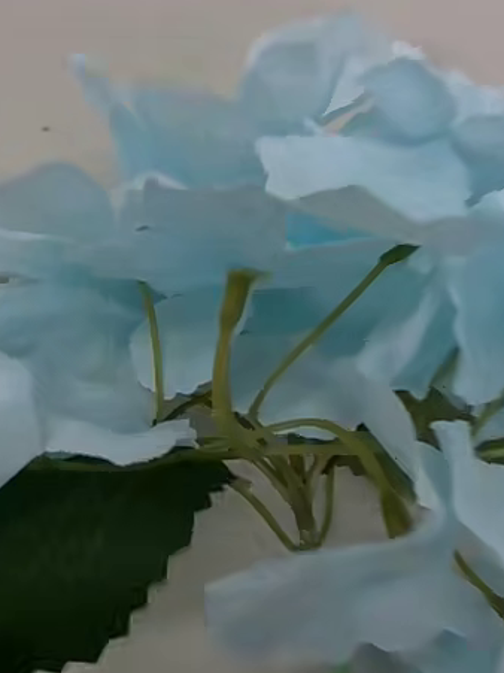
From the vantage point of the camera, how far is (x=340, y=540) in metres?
0.17

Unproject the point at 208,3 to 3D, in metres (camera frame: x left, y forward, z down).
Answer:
(0.012, 0.167, -0.090)

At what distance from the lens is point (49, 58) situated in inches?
6.17

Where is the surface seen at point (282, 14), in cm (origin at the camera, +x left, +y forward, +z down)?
(-0.9, 17.2, -9.0)

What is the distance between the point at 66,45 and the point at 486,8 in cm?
12.8

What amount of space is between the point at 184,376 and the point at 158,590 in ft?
0.24

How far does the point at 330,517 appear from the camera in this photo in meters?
0.17

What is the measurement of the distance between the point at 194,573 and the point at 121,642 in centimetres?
2.7

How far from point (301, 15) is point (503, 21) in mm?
67

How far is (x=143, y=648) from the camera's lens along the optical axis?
15.6cm

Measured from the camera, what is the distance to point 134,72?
0.16 metres

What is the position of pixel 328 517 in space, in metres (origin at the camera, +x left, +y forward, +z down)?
(-0.023, 0.170, 0.054)

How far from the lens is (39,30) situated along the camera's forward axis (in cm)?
15.6

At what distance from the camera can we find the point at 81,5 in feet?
0.52

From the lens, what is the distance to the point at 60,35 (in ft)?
0.52

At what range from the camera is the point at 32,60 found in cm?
15.6
